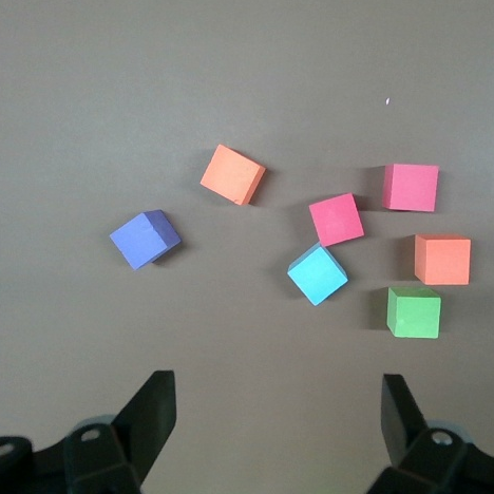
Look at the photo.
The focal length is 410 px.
Measured from the fingertips, the green block at <414, 306> is 0.434 m away.
Compared with the fingertips, the orange block at <231, 176> sits off to the side by 0.087 m to the left.
The distance from the camera to the orange block at <231, 176> is 0.546 m.
